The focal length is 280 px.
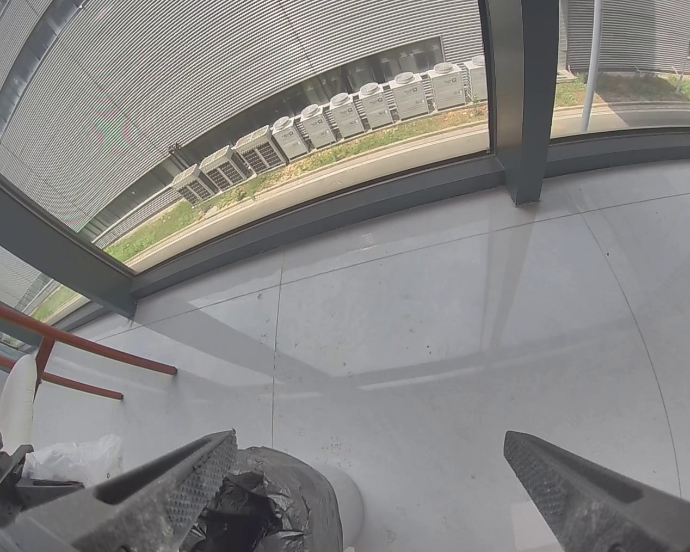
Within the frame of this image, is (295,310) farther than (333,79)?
Yes

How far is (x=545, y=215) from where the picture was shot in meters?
0.568

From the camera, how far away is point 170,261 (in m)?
1.005

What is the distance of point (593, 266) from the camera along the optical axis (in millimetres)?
464

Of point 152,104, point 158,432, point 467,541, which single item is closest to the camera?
point 467,541

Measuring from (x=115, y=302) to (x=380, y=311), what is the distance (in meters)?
1.084

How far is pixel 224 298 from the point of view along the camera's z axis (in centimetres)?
84.7

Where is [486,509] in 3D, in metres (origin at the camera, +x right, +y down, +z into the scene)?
(0.231, 0.390, 0.341)

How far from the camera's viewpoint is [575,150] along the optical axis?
567mm

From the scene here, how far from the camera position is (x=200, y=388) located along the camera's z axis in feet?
2.336

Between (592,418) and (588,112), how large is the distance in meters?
0.758

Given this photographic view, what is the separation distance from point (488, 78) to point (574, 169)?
33.3 centimetres

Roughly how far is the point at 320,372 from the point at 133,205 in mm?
794

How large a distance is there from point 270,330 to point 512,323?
1.871 ft

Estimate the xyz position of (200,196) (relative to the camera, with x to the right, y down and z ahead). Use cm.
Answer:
(-43.4, -24.0, 79.6)

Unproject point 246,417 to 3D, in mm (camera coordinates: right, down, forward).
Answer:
(-242, 334, 613)

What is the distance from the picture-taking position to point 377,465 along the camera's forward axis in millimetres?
455

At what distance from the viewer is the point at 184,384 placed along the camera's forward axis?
29.30 inches

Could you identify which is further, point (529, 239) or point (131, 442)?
point (131, 442)

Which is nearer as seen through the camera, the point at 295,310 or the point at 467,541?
the point at 467,541

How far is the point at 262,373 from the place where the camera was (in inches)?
25.89

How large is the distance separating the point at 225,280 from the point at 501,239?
0.812 metres

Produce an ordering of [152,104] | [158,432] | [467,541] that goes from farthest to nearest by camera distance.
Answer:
1. [158,432]
2. [152,104]
3. [467,541]
